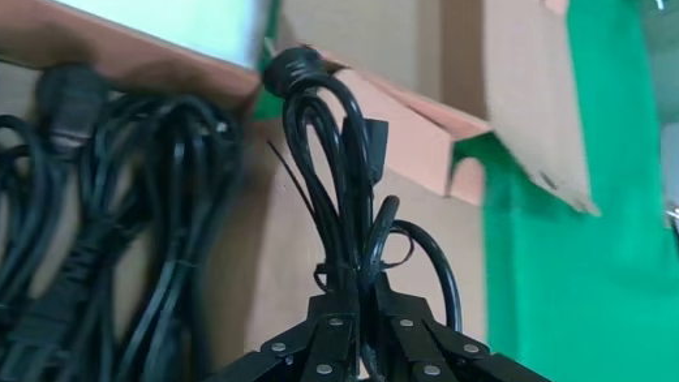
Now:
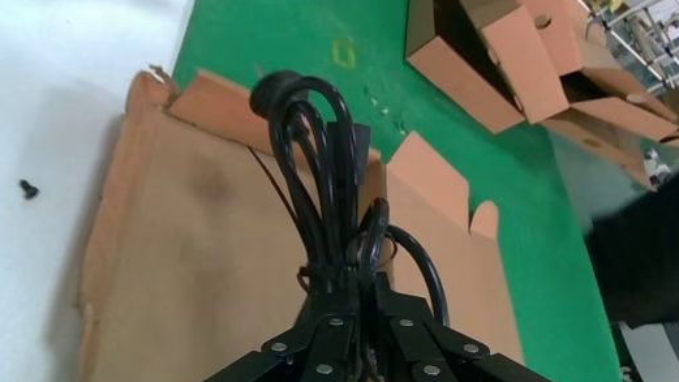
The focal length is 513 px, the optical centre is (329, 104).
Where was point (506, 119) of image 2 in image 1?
out of view
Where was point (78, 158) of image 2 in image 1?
out of view
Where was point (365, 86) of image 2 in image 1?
out of view
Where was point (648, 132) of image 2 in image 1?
out of view
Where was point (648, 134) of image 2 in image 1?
out of view
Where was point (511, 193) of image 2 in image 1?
out of view
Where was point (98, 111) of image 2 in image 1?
out of view
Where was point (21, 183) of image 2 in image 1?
out of view
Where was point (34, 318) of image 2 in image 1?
out of view
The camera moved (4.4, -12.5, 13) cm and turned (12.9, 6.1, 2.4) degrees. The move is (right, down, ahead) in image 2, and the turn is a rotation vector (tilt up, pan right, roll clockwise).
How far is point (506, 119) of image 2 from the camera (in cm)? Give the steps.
In image 1: out of view, so can't triangulate
Estimated depth ≈ 68.7 cm
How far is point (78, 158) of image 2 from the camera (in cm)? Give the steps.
In image 1: out of view, so can't triangulate
Estimated depth ≈ 33.3 cm
